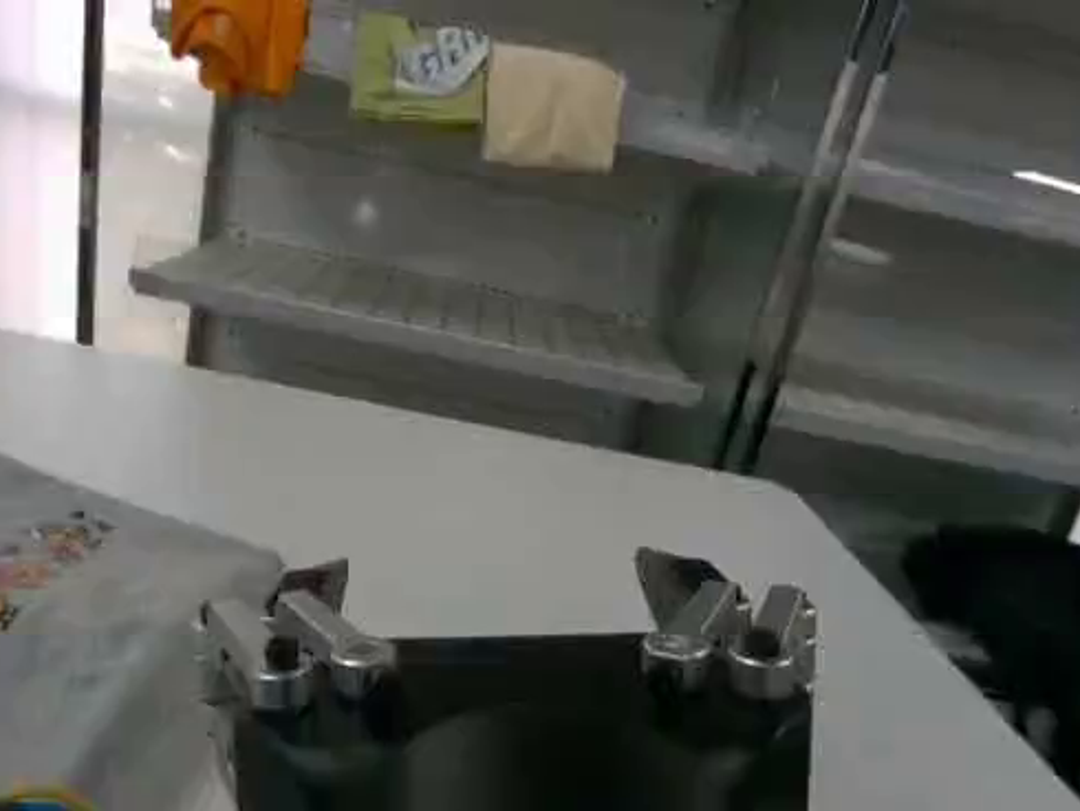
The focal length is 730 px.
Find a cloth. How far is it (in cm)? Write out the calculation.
Pixel: (552, 91)
Endpoints: (487, 101), (618, 120)
Size in the image = √((618 − 487)² + (120 − 101)²) = 132 px
Actual size ≈ 18.7 cm
Depth = focal length × actual size ÷ size in the image = 730 × 18.7 ÷ 132 = 103.4 cm
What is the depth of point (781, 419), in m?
1.151
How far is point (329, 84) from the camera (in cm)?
104.4
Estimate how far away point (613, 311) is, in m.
1.486
